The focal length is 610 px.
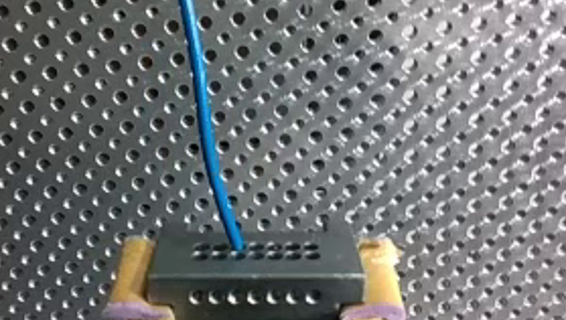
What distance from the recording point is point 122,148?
1.290ft

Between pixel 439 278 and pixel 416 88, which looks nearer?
pixel 416 88

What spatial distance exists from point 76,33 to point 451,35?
226mm

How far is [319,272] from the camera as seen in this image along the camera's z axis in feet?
0.364

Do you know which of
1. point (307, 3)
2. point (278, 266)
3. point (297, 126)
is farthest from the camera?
point (297, 126)

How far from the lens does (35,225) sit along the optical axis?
1.354 feet

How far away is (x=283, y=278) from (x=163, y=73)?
0.946ft

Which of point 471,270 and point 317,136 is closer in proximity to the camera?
point 317,136

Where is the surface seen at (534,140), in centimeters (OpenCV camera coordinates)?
(15.9, -1.2, 39.7)

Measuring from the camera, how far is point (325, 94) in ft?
1.257

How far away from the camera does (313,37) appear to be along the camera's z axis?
0.370 meters

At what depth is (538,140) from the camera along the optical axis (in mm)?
398

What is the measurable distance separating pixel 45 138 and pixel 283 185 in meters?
0.158

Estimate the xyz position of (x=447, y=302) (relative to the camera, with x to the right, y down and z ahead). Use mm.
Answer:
(118, 103, 444)

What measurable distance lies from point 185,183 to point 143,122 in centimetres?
4.9

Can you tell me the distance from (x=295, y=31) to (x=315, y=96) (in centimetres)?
4.2

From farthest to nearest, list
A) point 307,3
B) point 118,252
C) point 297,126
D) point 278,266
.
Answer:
point 118,252 → point 297,126 → point 307,3 → point 278,266

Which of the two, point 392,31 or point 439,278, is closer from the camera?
point 392,31

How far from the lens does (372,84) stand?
0.381 meters

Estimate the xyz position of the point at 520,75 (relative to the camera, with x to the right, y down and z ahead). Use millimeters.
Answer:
(143, -51, 381)

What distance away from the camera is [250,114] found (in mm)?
390

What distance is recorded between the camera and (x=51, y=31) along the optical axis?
0.364m

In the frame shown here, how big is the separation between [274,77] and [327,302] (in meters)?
0.280
